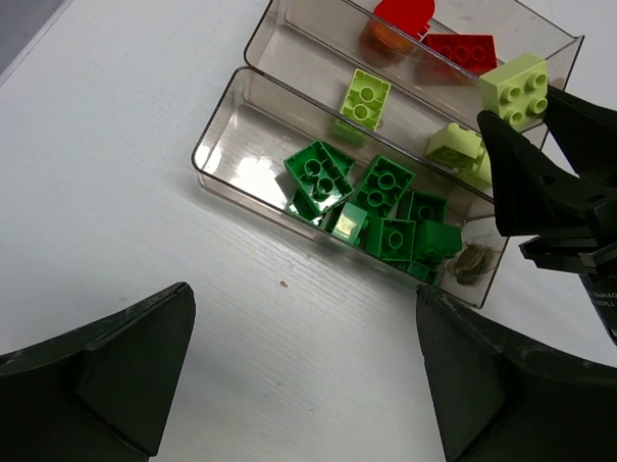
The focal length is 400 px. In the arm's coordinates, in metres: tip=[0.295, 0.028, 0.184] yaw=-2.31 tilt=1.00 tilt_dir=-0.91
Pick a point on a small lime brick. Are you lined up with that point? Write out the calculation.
Small lime brick: pixel (514, 89)
Spot straight below the gripper: (255, 289)
Gap right in the picture ≈ 0.132 m
Gap up in the picture ≈ 0.118 m
Picture right, in the arm's axes = (cos(yaw), sin(yaw)) = (cos(-2.31), sin(-2.31)) = (-0.674, -0.739)
Picture up, in the arm's axes = (-sin(yaw), cos(yaw)) = (0.739, -0.674)
Move = gap right · picture right + gap up · picture up = 0.132 · (-0.674, -0.739) + 0.118 · (0.739, -0.674) = (-0.002, -0.177) m
Goal = tip + move = (0.295, 0.028) + (-0.002, -0.177) = (0.293, -0.149) m
Length of the move = √((-0.002)² + (-0.177)²) = 0.177 m
Lined up (within 0.02 m)? 0.177 ≥ 0.02, so no
